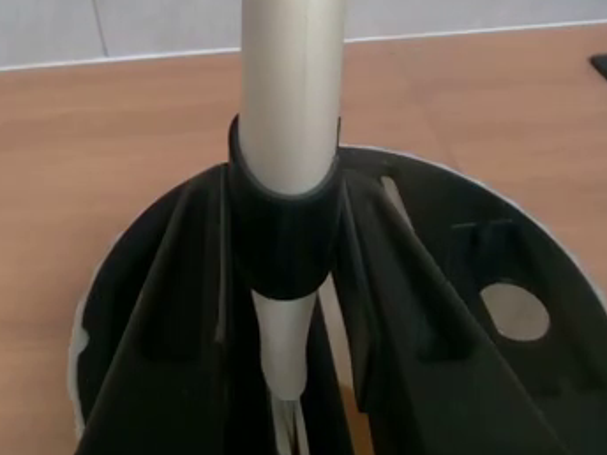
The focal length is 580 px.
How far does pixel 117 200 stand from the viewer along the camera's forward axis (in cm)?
43.9

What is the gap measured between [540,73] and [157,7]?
41.3 centimetres

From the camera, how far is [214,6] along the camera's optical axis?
23.50 inches

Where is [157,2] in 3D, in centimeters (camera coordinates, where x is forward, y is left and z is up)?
(58.2, 15.3, 23.6)

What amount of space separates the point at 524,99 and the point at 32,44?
51.7 centimetres

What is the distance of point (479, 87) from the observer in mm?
605

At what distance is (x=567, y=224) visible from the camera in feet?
1.54

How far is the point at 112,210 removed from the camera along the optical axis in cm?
42.9

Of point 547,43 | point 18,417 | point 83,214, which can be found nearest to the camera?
point 18,417

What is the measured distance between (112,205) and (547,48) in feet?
1.71

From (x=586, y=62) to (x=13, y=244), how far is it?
611 mm

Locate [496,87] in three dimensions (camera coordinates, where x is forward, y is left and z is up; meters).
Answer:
(0.607, -0.196, 0.144)

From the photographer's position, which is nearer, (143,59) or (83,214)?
(83,214)

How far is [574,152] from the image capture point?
21.14 inches

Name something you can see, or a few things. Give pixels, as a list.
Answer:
- long utensil (293, 36)

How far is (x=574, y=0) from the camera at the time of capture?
0.69 m

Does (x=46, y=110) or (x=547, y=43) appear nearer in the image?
(x=46, y=110)

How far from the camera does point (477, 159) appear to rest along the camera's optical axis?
1.701ft
